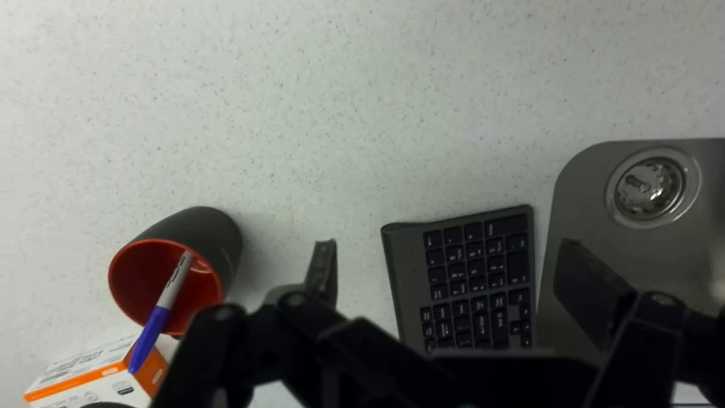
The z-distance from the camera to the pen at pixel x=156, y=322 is 12.8 inches.
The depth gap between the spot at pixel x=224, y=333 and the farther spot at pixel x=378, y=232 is 11.5 inches.
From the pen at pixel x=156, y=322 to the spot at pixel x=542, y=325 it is 14.2 inches.
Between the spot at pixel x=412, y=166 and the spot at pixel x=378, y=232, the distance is 2.8 inches.
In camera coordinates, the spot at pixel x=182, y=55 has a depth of 13.4 inches.
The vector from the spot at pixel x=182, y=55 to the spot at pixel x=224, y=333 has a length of 12.0 inches.
